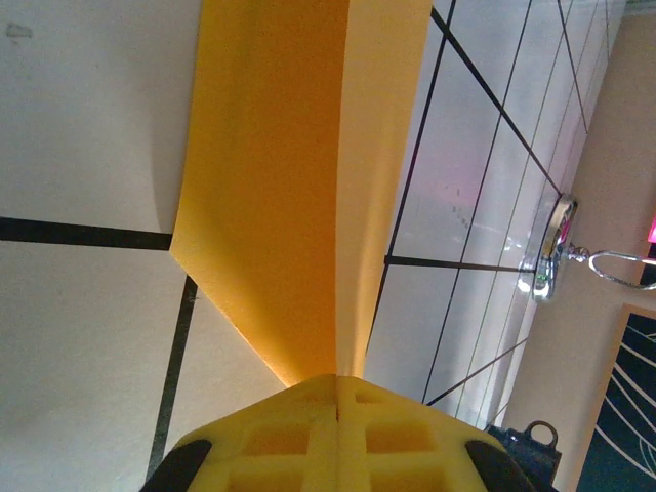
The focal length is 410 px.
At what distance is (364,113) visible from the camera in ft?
0.453

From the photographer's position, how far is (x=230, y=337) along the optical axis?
0.115 meters

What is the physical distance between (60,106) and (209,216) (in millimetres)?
37

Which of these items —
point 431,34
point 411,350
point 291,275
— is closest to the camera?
point 291,275

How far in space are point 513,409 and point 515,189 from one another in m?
0.463

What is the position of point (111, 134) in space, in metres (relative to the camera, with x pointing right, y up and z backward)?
(-0.041, 0.022, -0.077)

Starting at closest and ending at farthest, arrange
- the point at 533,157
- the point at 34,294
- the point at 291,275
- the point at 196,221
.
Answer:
the point at 34,294, the point at 196,221, the point at 291,275, the point at 533,157

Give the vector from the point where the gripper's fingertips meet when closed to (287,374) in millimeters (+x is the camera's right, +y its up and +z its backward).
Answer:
(-14, -6, -36)

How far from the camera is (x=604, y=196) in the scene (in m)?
0.560

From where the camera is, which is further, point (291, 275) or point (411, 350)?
point (411, 350)

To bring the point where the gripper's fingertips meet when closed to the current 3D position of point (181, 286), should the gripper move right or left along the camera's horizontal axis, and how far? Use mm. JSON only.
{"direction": "left", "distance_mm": 36}

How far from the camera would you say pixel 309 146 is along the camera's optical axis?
0.111 meters

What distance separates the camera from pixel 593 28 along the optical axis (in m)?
0.416

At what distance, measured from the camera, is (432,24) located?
0.159m

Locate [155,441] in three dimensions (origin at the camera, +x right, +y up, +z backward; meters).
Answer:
(-0.044, -0.049, -0.103)

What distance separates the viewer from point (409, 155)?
172 mm

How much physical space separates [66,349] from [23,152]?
3.8 cm

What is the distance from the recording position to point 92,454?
90 mm

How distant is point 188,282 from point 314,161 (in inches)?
1.84

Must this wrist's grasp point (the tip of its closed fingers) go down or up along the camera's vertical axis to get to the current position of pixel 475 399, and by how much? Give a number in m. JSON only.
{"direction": "down", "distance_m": 0.116}

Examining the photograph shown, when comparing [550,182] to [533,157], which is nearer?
[533,157]

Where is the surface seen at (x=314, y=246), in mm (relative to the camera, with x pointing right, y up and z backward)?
(-4, 1, -121)

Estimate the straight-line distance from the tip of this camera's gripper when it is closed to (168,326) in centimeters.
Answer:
4.3

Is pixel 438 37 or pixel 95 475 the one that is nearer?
pixel 95 475

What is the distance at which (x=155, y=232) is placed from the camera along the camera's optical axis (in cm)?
8.9

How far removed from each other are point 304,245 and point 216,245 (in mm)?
28

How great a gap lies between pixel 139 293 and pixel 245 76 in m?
0.055
